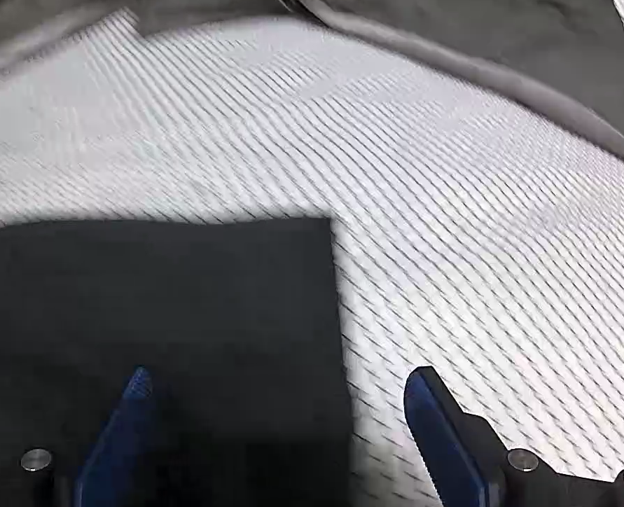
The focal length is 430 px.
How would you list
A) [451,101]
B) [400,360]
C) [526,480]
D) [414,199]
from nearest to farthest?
1. [526,480]
2. [400,360]
3. [414,199]
4. [451,101]

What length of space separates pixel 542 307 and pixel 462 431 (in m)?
0.175

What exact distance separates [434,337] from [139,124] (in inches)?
11.13

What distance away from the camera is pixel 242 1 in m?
0.515

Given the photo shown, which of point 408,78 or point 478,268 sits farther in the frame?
point 408,78

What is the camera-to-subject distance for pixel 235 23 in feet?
1.620

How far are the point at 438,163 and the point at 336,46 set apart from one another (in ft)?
0.767

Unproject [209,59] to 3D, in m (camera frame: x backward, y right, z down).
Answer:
(-0.415, -0.106, -0.208)

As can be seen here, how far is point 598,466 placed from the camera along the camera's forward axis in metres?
0.164

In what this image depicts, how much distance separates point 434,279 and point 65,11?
1.892 feet

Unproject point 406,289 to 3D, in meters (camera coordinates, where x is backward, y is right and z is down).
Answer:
(-0.226, 0.051, 0.019)

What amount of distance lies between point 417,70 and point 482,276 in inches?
11.13

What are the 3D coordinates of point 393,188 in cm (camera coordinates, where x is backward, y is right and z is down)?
(-28.4, 5.6, -4.3)

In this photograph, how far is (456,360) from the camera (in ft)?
0.657

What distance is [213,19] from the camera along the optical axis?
50.2 cm

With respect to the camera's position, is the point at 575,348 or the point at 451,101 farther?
the point at 451,101

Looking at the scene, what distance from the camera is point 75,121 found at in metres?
0.332

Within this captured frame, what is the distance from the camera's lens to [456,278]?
9.25 inches

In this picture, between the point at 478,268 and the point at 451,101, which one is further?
the point at 451,101

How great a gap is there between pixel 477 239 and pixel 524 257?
0.035 meters

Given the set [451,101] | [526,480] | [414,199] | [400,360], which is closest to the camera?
[526,480]

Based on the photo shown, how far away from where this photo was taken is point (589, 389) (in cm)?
19.3

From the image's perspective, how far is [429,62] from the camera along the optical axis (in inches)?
17.18
